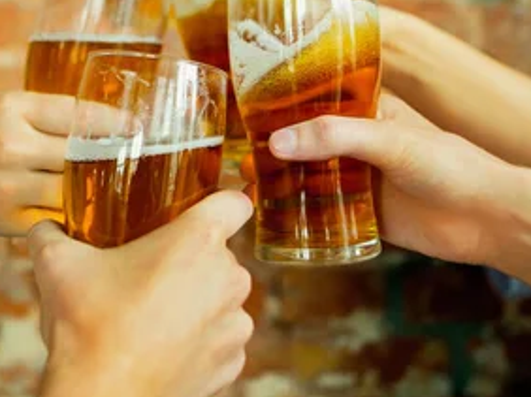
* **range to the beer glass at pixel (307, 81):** 0.585 metres.
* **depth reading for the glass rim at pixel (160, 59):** 0.549 metres.
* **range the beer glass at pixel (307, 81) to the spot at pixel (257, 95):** 0.030 metres.
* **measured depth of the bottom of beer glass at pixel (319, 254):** 0.592 metres.
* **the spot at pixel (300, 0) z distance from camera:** 0.581 metres.
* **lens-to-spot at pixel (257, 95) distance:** 0.597 metres.
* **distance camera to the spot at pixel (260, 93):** 0.595 metres.
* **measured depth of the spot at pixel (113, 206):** 0.556 metres.
